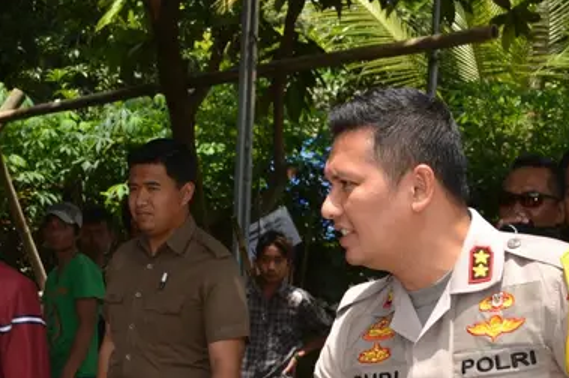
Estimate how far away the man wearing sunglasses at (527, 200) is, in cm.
575.4
